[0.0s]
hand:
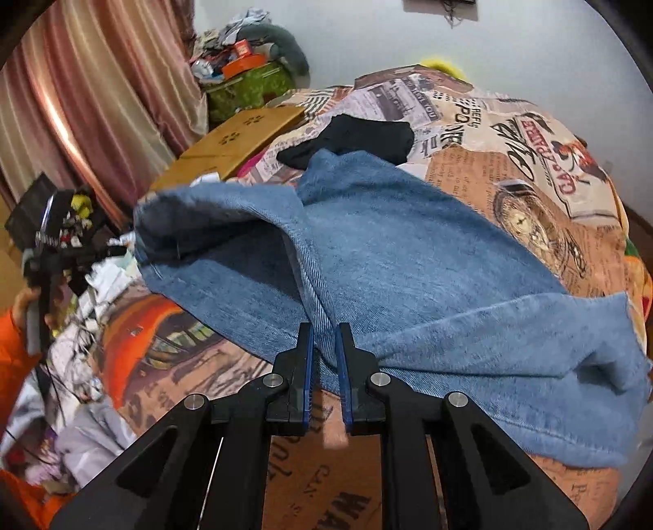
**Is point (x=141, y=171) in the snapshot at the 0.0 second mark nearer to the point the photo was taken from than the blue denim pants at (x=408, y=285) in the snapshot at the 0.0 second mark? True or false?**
False.

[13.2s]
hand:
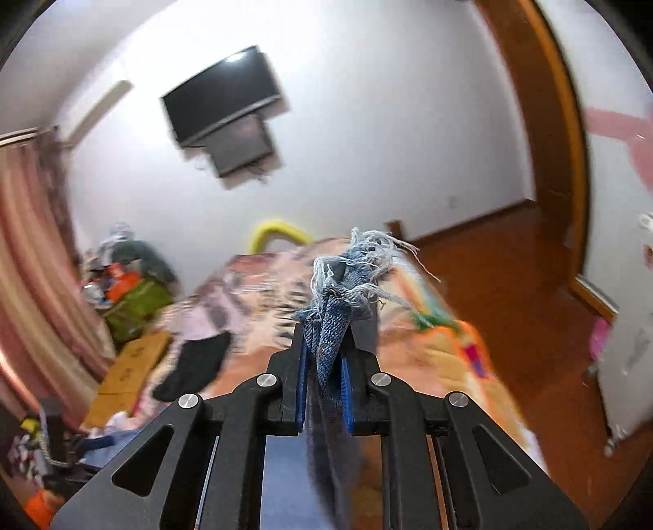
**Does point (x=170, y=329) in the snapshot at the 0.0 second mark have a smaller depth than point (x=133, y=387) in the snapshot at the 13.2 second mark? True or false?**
True.

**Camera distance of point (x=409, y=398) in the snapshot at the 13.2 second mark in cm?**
Around 6.7 centimetres.

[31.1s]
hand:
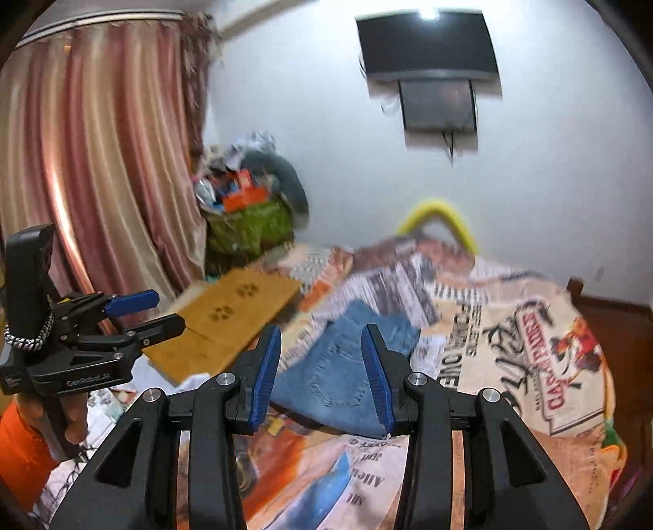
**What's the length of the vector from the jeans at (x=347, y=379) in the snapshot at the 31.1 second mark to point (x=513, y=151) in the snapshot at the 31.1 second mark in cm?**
Around 137.5 centimetres.

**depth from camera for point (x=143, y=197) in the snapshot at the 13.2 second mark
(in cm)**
Around 149.7 centimetres.

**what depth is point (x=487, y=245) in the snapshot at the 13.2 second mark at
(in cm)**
Around 144.3 centimetres.

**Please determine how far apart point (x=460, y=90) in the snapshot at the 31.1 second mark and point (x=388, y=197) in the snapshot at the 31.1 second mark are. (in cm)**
Around 79.2 centimetres.

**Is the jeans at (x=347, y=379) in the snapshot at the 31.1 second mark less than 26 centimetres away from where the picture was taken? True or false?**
False.

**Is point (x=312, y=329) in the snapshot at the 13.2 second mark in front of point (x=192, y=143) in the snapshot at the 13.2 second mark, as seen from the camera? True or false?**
True.

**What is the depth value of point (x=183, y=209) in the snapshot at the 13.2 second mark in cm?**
Around 157.1 centimetres.

